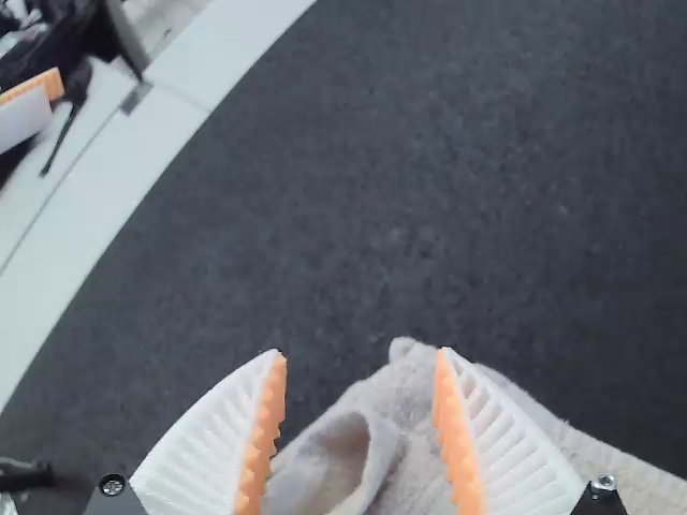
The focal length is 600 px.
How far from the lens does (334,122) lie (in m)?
0.425

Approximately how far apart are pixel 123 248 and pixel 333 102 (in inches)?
8.58

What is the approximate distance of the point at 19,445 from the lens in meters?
0.423

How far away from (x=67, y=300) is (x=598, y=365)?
1.481 feet

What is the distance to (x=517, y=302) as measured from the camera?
28.0 cm

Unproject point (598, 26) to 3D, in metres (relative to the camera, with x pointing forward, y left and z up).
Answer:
(0.352, -0.176, 0.174)

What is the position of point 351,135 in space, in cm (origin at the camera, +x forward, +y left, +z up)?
(40.6, 0.0, 9.4)

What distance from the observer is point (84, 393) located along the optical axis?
1.341 ft

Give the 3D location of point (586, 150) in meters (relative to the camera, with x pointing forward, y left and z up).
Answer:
(0.302, -0.131, 0.067)

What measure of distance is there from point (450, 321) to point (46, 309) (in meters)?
0.408

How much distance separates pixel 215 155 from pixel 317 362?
0.785 feet

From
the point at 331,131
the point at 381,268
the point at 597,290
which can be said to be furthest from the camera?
the point at 331,131

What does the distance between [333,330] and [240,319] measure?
0.233 feet

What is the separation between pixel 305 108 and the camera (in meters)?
0.454

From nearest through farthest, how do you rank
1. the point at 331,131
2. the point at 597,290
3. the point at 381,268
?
the point at 597,290 < the point at 381,268 < the point at 331,131

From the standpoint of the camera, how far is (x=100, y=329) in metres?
0.438

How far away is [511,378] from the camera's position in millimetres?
262

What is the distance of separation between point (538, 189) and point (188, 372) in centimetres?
24.1

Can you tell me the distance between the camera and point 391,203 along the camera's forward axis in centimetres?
35.3

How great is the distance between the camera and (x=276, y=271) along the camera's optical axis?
14.59 inches

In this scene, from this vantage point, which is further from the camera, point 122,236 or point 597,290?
point 122,236

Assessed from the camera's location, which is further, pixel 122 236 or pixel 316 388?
pixel 122 236

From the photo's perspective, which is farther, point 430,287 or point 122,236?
point 122,236
